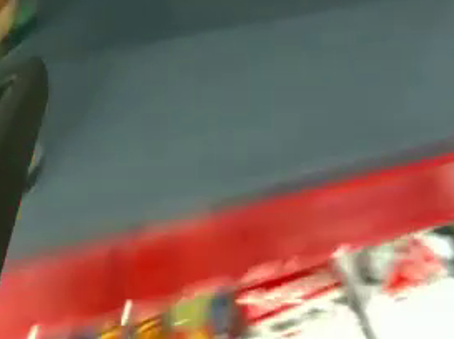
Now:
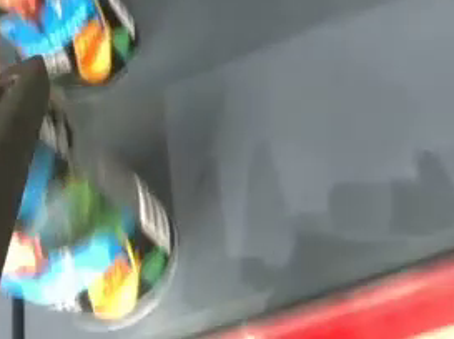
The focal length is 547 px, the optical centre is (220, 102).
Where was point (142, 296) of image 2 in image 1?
hidden
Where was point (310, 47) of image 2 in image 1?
[191, 37]
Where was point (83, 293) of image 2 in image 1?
out of view
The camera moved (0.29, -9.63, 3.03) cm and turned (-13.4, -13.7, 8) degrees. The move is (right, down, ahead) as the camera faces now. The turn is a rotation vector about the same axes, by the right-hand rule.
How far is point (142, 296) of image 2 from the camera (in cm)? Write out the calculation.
Match in image 1: hidden, so can't triangulate
Depth ≈ 23.9 cm
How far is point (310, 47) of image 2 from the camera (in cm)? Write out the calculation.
Match in image 1: (191, 37)
Lens distortion: small
Corrected for the turn = (191, 37) rotated by (13.4, 13.7, -8) degrees = (306, -106)
Disparity in y = -106 − 47 = -153 px
Pixels from centre = -106 − 102 = -208 px
Depth = (focal length × move down − pixels from centre × move ahead) ÷ disparity = (547 × (-9.63) − (-208) × 3.03) ÷ (-153) = (-5267.61 − (-630.24)) ÷ (-153) = -4637.37 ÷ (-153) = 30.3 cm
